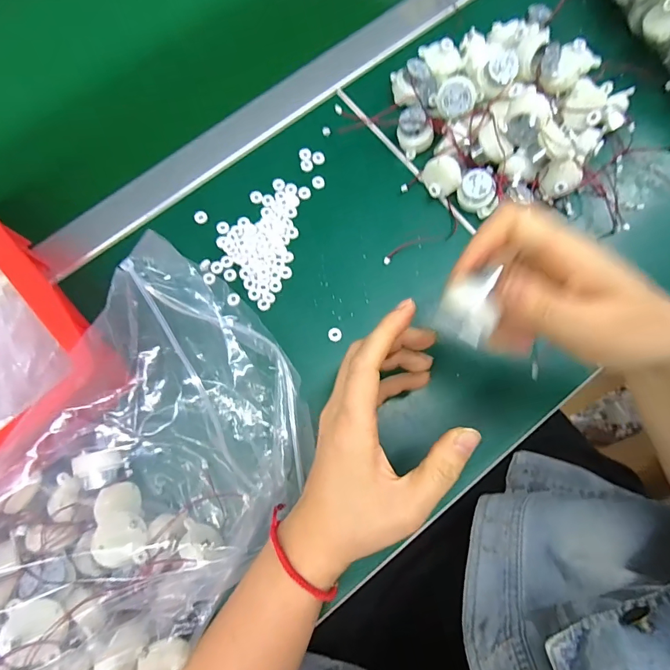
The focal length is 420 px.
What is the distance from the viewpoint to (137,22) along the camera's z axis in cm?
61.9

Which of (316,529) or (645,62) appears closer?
(316,529)

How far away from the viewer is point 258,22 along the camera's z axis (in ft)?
2.26

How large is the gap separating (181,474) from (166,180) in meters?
0.26

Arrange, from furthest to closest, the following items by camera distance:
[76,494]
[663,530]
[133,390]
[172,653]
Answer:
[663,530]
[76,494]
[172,653]
[133,390]

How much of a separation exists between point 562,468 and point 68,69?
835 millimetres

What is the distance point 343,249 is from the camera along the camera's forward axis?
368 mm

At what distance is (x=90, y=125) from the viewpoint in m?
0.66

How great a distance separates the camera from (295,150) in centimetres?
39.0

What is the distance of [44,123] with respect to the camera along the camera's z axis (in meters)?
0.62

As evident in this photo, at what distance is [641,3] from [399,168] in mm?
271

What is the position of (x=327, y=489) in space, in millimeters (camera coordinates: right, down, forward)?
(-5, 90, 244)

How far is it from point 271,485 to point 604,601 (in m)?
0.23

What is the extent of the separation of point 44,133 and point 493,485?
78.1cm

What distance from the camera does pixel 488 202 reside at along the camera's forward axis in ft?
1.20

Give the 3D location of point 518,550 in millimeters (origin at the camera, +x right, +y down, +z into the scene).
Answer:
(158, 184, 359)

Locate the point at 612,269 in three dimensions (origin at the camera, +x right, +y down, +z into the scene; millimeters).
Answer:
(141, -33, 213)

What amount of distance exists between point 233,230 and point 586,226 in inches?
12.77

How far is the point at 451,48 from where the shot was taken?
1.245 feet

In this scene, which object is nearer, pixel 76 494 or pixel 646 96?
pixel 76 494

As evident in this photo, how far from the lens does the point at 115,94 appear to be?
658 millimetres

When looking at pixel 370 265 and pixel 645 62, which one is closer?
pixel 370 265

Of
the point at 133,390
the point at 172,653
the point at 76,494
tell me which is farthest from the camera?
the point at 76,494
